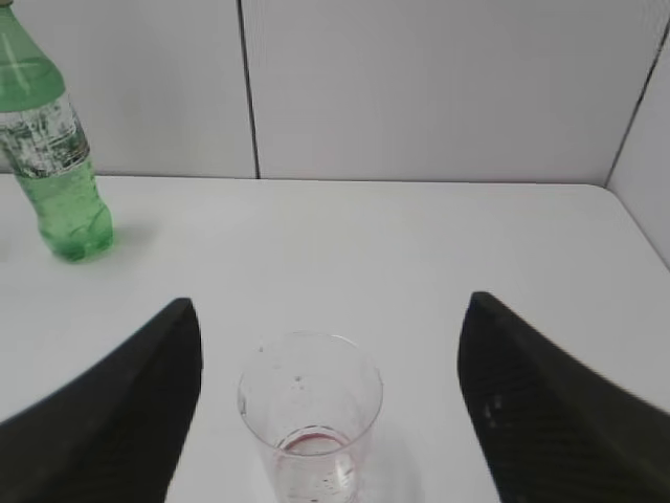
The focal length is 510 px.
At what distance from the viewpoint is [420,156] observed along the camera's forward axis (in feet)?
1.79

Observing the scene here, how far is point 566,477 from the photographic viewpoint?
7.6 centimetres

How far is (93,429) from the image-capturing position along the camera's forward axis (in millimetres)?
69

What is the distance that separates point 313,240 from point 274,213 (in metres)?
0.06

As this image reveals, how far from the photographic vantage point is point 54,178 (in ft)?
1.35

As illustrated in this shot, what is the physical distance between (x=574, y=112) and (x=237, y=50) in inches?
13.03

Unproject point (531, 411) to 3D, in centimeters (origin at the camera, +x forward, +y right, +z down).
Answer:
(8.8, 3.3, 3.0)

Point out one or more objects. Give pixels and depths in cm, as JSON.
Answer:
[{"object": "cup", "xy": [310, 419], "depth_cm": 34.1}]

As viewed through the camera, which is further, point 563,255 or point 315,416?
point 563,255

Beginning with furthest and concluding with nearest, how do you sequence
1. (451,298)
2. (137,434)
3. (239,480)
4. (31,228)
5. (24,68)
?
(31,228), (451,298), (24,68), (239,480), (137,434)

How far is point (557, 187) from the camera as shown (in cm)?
55.5

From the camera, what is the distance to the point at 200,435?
0.33 m

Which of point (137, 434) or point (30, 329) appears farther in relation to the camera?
point (30, 329)

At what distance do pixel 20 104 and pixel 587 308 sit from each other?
1.494ft

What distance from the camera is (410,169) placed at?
1.829 feet

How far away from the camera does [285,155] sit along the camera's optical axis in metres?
0.55

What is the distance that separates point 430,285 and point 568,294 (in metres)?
0.11

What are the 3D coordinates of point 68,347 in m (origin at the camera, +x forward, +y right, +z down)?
(0.391, -0.203, 0.087)
